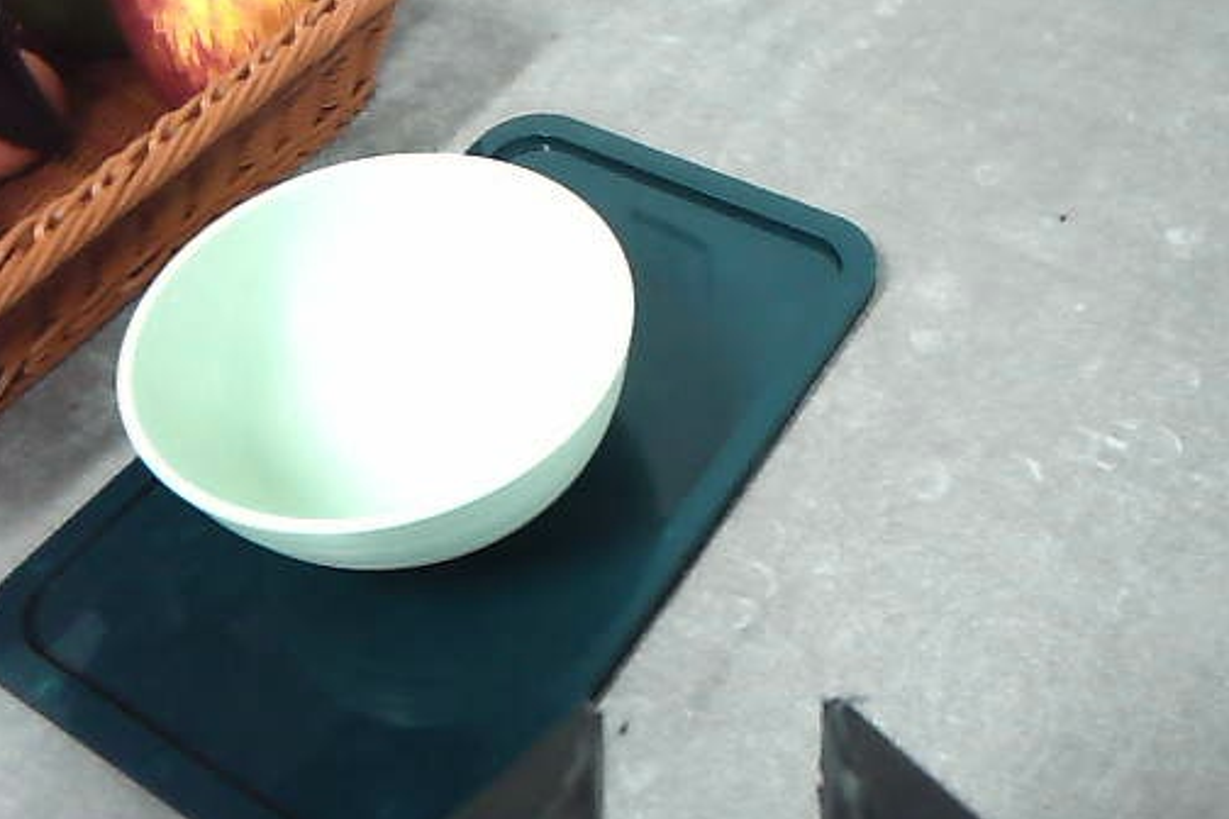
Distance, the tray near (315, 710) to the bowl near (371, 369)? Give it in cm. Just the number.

10.5

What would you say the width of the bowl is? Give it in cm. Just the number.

12.7

